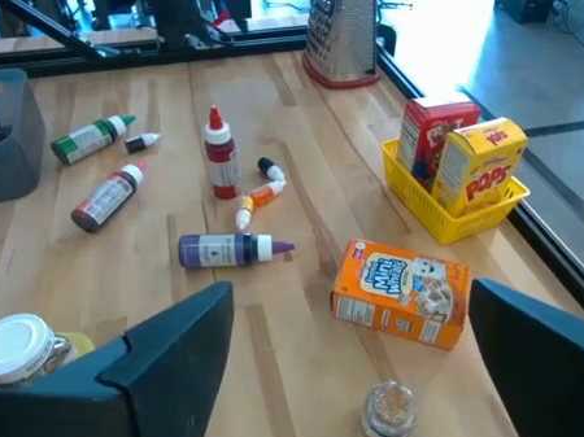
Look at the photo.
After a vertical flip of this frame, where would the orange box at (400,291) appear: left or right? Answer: Right.
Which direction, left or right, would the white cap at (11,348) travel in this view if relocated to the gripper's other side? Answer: Right.
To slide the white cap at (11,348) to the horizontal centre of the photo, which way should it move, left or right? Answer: Right.
